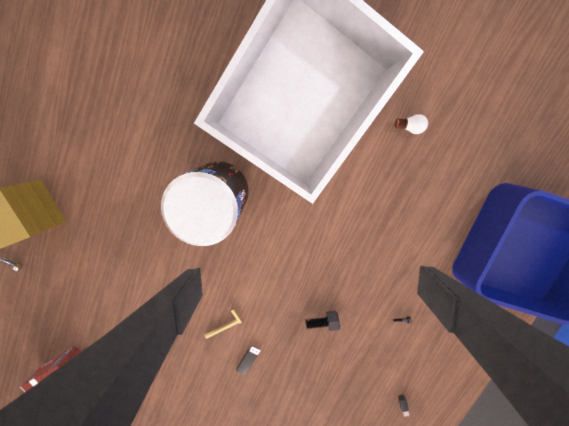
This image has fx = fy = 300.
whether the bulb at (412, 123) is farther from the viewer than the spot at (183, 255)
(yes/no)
No
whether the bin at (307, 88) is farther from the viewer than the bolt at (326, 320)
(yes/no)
No
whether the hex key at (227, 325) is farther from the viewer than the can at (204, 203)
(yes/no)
Yes
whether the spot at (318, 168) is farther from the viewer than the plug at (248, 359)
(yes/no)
No
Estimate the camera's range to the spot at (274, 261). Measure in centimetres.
42.1 centimetres from the camera.
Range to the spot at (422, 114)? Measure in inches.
It's 14.7 inches away.
